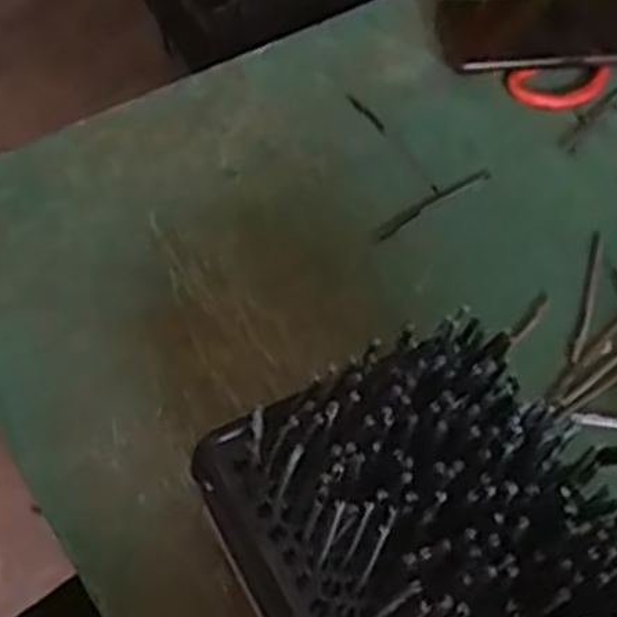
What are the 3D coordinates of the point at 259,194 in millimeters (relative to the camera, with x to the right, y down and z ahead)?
(-33, -77, 618)

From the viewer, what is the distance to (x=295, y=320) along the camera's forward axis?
1.810 ft

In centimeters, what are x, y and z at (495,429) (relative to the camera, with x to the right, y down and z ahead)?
(7.7, 4.9, 37.9)

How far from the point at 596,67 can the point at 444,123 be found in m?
0.136

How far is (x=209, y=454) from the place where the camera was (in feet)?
1.378

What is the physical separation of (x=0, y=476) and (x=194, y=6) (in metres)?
0.844

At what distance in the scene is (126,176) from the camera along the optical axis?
61.4 cm

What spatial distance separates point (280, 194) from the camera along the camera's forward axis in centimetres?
61.8

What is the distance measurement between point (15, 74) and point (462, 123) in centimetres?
107.7

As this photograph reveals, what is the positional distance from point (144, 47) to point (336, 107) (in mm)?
1048

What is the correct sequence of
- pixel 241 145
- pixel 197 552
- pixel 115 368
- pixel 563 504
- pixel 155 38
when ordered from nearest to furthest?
1. pixel 563 504
2. pixel 197 552
3. pixel 115 368
4. pixel 241 145
5. pixel 155 38

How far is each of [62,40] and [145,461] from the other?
4.284 ft

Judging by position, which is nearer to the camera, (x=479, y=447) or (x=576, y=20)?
(x=479, y=447)

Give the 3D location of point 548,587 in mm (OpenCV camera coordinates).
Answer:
(88, 102, 341)

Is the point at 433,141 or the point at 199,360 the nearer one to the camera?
the point at 199,360

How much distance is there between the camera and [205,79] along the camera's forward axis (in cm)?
65.9

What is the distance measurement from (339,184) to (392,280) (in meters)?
0.086

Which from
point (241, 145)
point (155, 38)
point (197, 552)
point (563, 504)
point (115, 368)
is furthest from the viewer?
point (155, 38)

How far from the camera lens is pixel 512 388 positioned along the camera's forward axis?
1.295 feet

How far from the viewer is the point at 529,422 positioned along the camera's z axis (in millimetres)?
384

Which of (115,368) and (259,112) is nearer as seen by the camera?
(115,368)

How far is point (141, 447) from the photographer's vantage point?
0.498 metres

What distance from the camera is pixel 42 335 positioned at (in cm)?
54.6
